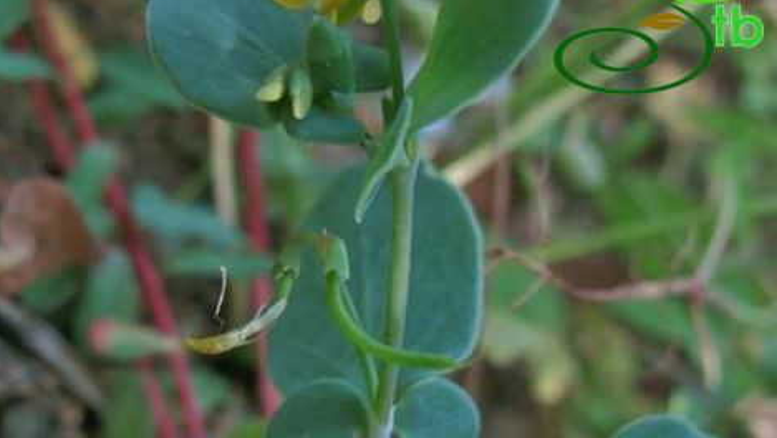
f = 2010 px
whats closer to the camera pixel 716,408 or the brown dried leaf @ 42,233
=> the brown dried leaf @ 42,233
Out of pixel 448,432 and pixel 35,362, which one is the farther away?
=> pixel 35,362
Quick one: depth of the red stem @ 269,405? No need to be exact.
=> 0.25 m
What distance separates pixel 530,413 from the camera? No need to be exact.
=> 0.29 m
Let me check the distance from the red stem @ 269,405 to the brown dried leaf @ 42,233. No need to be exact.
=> 0.04 m
